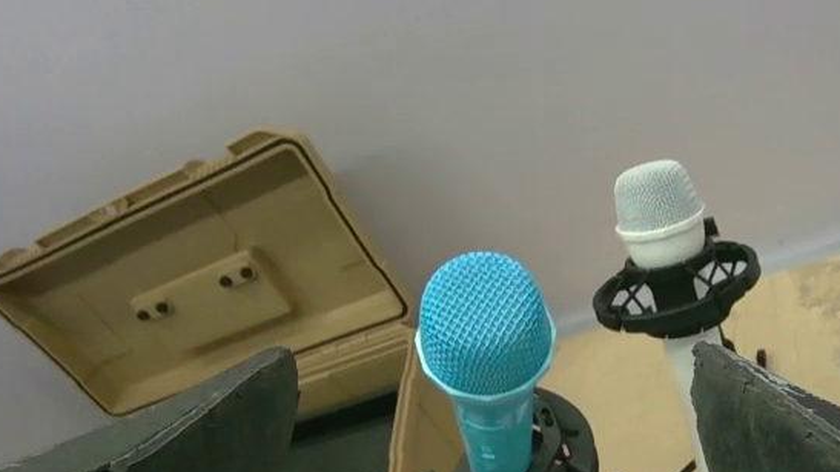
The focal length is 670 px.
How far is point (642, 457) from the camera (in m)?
0.67
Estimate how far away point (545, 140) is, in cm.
69.3
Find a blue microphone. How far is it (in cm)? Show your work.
Position in the image: (490, 363)
Edge pixels: (449, 395), (554, 350)
Apparent size = sqrt((554 - 449)**2 + (395 - 350)**2) = 114 px
True size ~ 4.0 cm
Depth = focal length * true size / apparent size = 670 * 4.0 / 114 = 23.5 cm
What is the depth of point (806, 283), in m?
0.74
